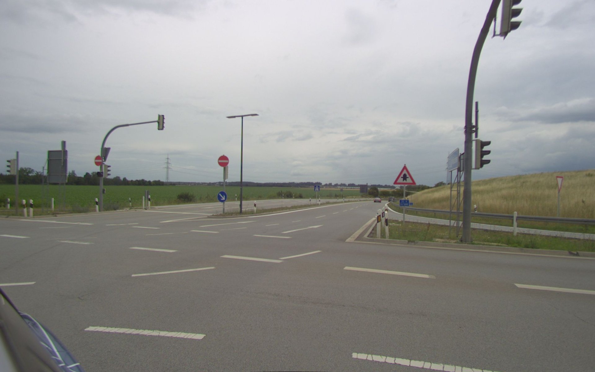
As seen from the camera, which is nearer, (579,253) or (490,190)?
(579,253)

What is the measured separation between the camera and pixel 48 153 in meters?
23.0

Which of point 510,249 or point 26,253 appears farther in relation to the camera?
point 510,249

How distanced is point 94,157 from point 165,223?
35.7 feet

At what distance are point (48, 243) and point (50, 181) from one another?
700 inches

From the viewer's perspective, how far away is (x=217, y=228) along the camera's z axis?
13874 millimetres

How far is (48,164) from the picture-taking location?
23030 millimetres

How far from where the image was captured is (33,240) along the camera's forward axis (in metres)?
9.74

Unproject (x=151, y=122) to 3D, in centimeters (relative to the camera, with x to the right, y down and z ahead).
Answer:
(-983, -418, 2142)

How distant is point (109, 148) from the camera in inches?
895

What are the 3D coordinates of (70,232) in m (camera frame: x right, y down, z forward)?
(-8.33, 1.73, 11.59)

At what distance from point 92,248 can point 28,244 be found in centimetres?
220

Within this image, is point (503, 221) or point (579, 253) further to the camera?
point (503, 221)

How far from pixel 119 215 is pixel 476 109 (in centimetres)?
2126

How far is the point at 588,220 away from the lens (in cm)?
1703

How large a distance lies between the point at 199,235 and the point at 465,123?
9.99 metres

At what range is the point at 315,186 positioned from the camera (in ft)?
149

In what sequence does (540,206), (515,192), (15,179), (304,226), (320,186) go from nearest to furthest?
1. (304,226)
2. (15,179)
3. (540,206)
4. (515,192)
5. (320,186)

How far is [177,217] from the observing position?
2004cm

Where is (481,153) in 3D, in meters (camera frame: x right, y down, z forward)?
(6.08, -0.98, 9.98)

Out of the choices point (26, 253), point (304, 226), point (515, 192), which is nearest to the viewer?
point (26, 253)

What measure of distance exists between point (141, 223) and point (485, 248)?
48.0ft

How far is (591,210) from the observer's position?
21.1 metres
